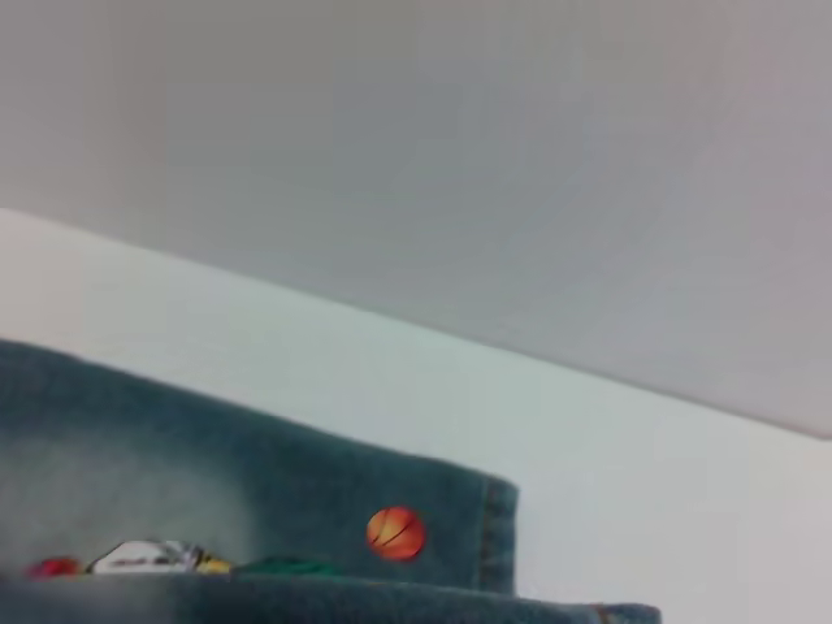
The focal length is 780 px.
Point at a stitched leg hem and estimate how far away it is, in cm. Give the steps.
Location: (497, 534)
Endpoints: (483, 534), (515, 536)
Apparent size = √((515 − 483)² + (536 − 534)²) = 32 px
Actual size ≈ 1.6 cm
Distance from the camera = focal length × actual size / apparent size = 780 × 1.6 / 32 = 39.0 cm
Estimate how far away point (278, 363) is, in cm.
44.8
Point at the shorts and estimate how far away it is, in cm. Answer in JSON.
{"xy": [194, 468], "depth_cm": 38.0}
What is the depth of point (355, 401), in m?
0.44
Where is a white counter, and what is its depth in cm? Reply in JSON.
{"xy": [623, 429], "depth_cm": 45.9}
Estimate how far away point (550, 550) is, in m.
0.38
